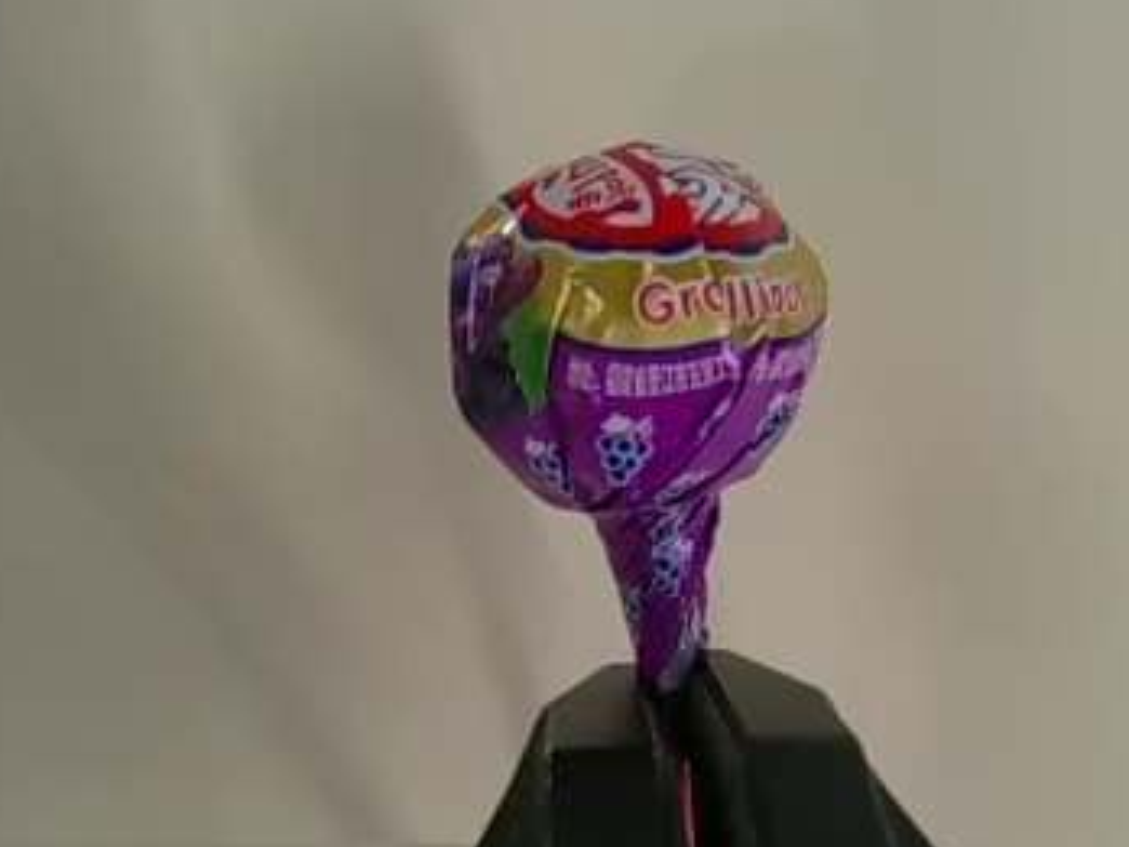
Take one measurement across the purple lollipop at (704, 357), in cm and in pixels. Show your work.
Physical span ≈ 2.6 cm
Endpoints: (524, 485), (826, 271)
Span in the image = √((826 − 524)² + (485 − 271)²) = 370 px
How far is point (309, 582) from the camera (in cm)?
12.3
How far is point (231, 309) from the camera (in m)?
0.121
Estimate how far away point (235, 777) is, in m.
0.120
